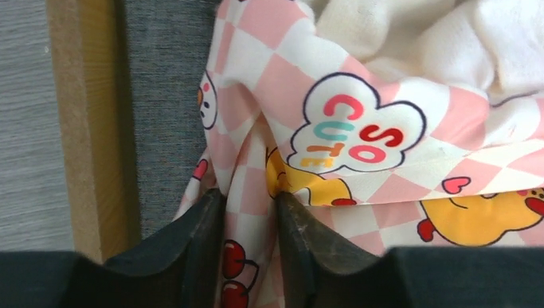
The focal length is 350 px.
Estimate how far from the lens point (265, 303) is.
~129 millimeters
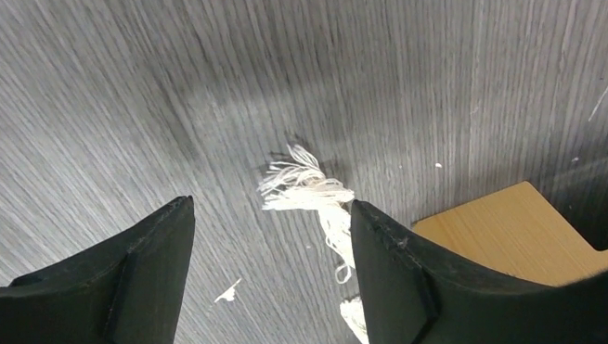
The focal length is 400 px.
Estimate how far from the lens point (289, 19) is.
~132 millimeters
